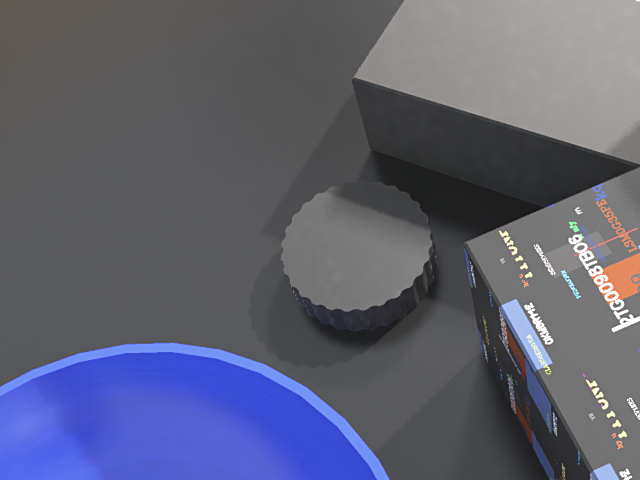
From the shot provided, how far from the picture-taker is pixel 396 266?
1.163 feet

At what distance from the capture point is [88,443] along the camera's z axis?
1.104 ft

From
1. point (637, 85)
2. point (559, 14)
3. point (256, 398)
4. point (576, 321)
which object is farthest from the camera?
point (559, 14)

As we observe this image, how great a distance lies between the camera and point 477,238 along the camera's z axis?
0.290m

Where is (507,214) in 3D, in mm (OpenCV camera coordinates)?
(68, -9, 374)

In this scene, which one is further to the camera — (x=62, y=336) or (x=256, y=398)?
(x=62, y=336)

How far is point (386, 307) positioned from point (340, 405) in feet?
0.119

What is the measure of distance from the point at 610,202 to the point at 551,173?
65 millimetres

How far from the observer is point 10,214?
422 millimetres

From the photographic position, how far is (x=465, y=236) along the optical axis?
37.3 centimetres

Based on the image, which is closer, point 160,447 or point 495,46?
point 160,447

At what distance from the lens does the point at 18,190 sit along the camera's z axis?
1.405 ft

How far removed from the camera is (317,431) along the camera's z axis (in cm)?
30.6

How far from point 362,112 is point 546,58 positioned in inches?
2.73

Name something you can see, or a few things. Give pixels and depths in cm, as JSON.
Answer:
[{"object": "cap", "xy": [359, 255], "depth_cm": 36.0}]

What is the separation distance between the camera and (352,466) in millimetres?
297

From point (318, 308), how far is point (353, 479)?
0.241 ft

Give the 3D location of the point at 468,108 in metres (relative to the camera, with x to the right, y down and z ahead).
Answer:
(0.050, -0.044, 0.349)
